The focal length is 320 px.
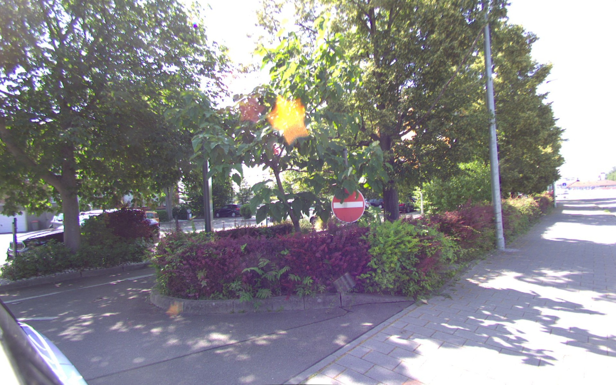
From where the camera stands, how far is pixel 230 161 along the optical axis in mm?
4872

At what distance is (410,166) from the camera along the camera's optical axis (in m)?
8.23

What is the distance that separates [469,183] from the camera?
43.0ft

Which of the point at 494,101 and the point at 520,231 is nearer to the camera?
the point at 494,101

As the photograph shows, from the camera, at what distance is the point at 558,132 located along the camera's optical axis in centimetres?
1576

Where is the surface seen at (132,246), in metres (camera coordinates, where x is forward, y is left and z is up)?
(10.05, 5.35, -1.68)

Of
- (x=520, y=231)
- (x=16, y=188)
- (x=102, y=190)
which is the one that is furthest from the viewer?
(x=102, y=190)

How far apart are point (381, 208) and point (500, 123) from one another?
416 cm

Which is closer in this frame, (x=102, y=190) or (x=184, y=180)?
(x=184, y=180)

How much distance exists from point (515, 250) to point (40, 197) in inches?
517

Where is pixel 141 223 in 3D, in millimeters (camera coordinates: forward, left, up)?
(11438, 5767, -1109)

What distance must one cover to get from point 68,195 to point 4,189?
205cm

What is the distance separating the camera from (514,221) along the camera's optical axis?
28.7 feet

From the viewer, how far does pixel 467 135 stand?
7.60m

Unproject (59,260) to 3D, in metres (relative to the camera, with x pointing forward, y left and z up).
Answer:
(8.42, 6.41, -1.78)

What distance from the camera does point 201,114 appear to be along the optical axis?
5.68 meters

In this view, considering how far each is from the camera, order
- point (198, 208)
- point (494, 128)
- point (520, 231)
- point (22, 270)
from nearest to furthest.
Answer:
point (494, 128), point (22, 270), point (520, 231), point (198, 208)

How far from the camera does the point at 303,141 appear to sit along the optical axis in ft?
15.5

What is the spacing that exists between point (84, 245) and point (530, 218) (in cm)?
1539

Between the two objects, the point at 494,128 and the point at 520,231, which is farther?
the point at 520,231

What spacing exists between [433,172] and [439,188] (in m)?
6.52

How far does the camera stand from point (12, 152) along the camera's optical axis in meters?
8.40

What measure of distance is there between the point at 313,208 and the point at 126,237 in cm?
792
